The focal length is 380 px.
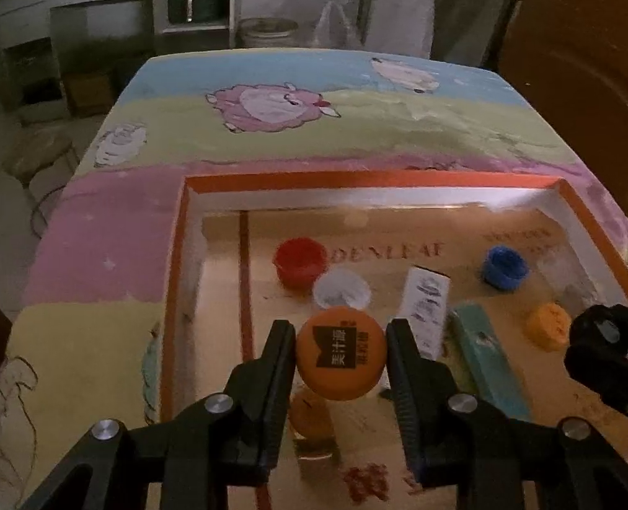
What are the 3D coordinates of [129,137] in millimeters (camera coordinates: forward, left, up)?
(311, 173, 105)

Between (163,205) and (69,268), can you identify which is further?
(163,205)

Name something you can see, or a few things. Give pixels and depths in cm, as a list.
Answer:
- orange cap [342,352]: 11.4 cm

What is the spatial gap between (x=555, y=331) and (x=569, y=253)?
9.2cm

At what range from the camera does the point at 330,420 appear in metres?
0.155

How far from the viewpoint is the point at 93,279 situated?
20.8cm

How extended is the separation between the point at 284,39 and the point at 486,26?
2.843 ft

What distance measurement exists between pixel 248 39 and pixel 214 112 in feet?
4.627

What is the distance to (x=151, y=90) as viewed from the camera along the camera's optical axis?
37.7 cm

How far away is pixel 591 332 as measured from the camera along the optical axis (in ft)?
0.405

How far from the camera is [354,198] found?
258 millimetres

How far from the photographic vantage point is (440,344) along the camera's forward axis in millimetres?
185

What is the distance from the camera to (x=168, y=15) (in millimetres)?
1279

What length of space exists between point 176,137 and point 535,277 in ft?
1.027

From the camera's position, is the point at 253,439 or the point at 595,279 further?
the point at 595,279

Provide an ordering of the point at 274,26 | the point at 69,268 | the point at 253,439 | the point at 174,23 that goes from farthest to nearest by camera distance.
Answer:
the point at 274,26
the point at 174,23
the point at 69,268
the point at 253,439

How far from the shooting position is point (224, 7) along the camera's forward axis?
1.300m

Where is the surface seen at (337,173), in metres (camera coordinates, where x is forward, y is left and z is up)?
(0.242, -0.015, 0.052)
